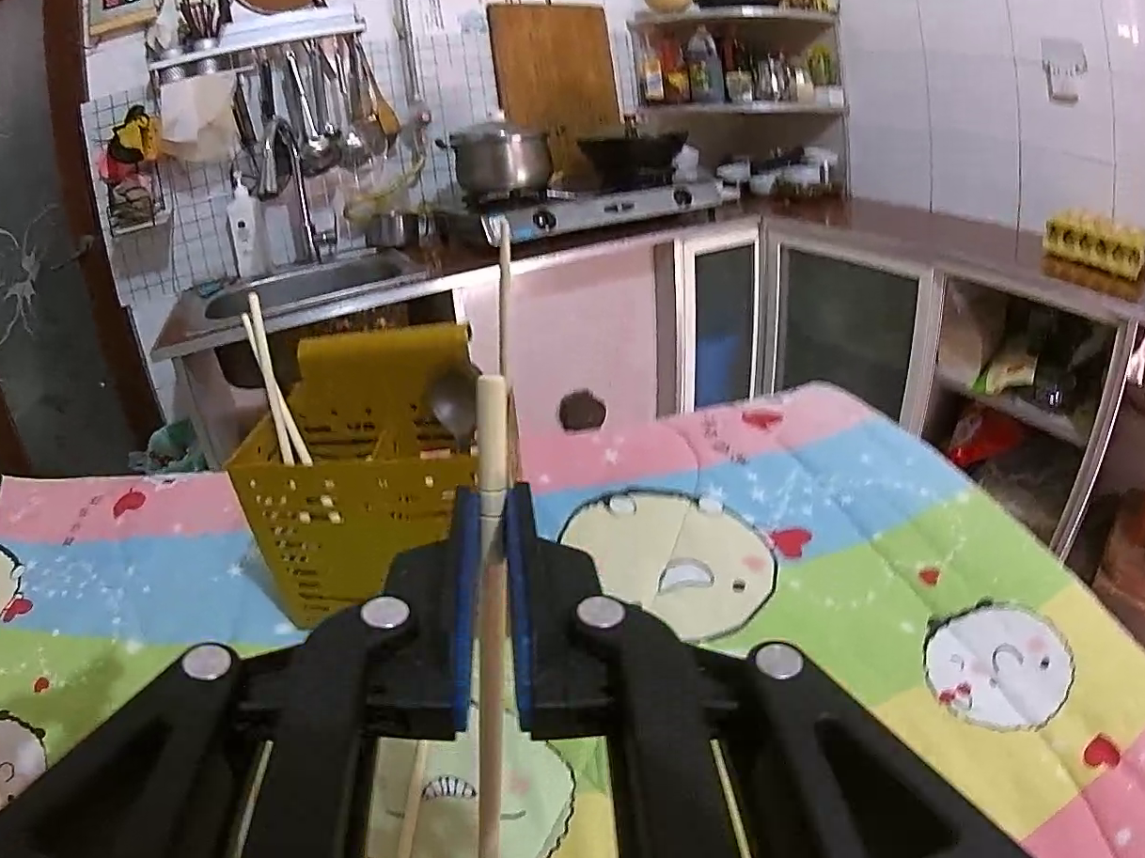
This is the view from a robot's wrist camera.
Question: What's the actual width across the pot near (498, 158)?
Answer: 237 mm

